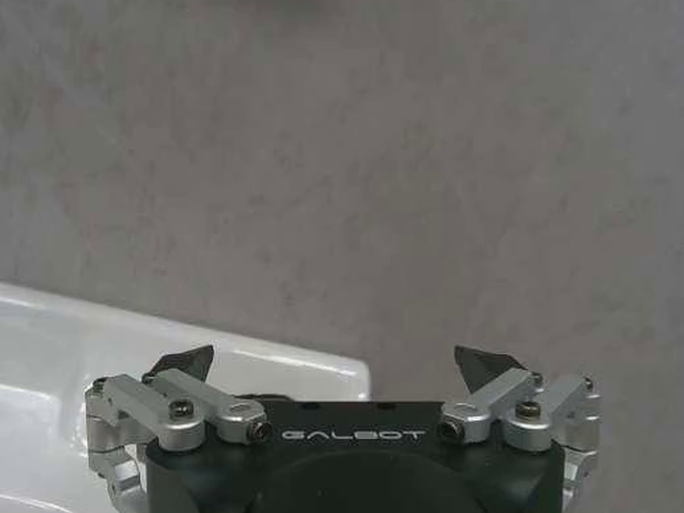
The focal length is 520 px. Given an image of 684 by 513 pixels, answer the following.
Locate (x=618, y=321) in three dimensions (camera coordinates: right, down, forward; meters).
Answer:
(0.235, 0.055, 0.457)

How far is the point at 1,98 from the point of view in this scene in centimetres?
32.9

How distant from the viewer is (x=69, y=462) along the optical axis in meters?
0.323

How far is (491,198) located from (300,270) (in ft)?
0.512

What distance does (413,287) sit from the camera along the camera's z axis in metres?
0.418

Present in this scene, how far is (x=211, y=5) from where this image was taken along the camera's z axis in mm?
330

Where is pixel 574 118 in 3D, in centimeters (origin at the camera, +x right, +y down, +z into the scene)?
(17.3, -10.3, 39.1)

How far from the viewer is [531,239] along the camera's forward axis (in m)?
0.419

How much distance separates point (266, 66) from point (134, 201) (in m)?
0.135

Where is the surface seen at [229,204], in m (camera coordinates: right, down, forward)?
(-0.083, -0.039, 0.375)

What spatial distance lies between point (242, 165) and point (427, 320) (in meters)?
0.194

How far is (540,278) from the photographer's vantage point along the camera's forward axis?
1.417 ft

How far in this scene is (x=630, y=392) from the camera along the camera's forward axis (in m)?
0.484

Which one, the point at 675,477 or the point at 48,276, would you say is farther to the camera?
the point at 675,477

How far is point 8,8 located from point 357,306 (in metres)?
0.319

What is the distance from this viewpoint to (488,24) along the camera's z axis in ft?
1.181

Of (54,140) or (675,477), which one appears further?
(675,477)

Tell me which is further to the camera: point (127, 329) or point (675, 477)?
point (675, 477)

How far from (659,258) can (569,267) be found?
7.8 cm

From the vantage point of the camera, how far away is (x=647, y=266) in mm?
443

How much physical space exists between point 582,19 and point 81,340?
0.424 m
